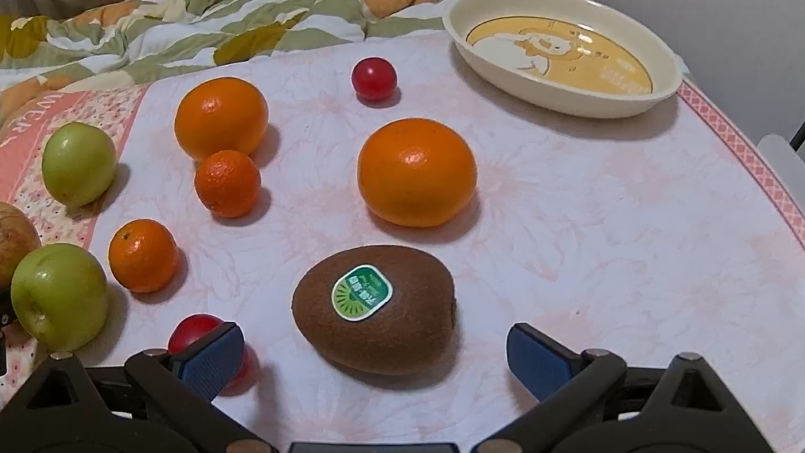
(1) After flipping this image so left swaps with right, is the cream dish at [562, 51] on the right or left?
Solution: left
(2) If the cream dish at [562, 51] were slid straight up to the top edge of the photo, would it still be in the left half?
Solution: no
